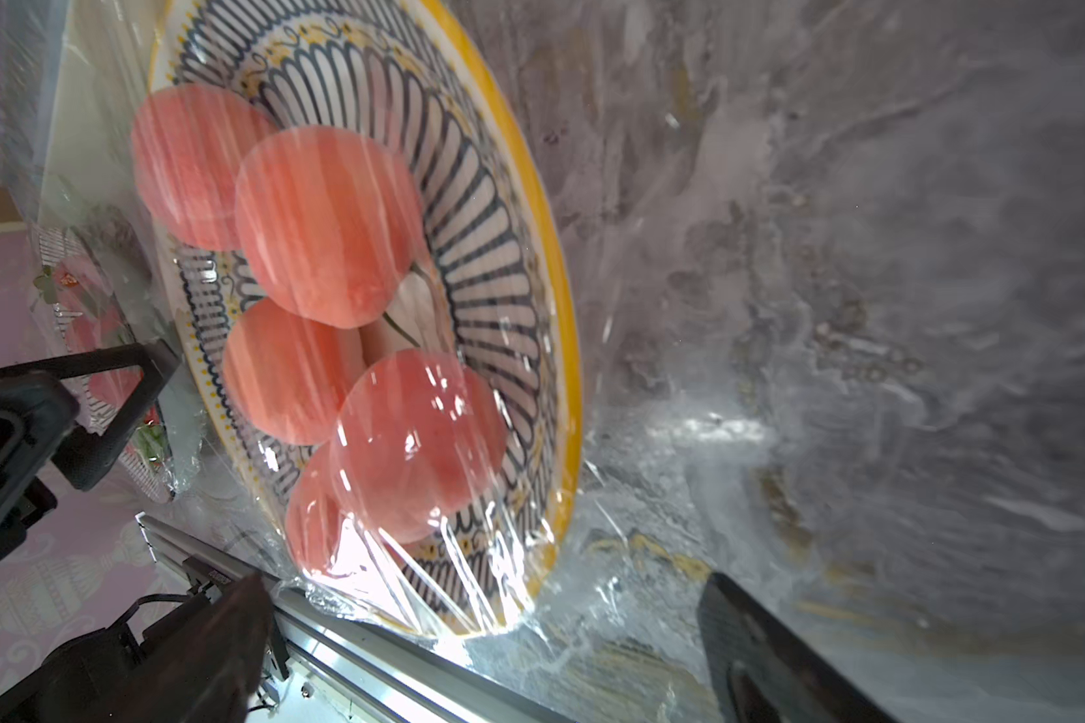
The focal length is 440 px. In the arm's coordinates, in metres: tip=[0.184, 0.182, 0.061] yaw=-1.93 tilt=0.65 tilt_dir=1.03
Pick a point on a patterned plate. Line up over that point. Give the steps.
Patterned plate: pixel (340, 45)
Going straight down, the gripper lands at: (523, 550)
Gap right in the picture ≈ -0.079 m
Gap up in the picture ≈ 0.114 m
Picture right, in the arm's axes = (cos(yaw), sin(yaw)) = (cos(-1.93), sin(-1.93)) = (-0.352, -0.936)
Picture up, in the arm's axes = (-sin(yaw), cos(yaw)) = (0.936, -0.352)
Move = gap right * picture right + gap up * picture up = -0.079 * (-0.352, -0.936) + 0.114 * (0.936, -0.352) = (0.135, 0.034) m
Goal = tip + move = (0.184, 0.182) + (0.135, 0.034) = (0.319, 0.216) m
Length of the move = sqrt(0.135^2 + 0.034^2) = 0.139 m
Lined up before the move (within 0.02 m)? 0.139 >= 0.02, so no
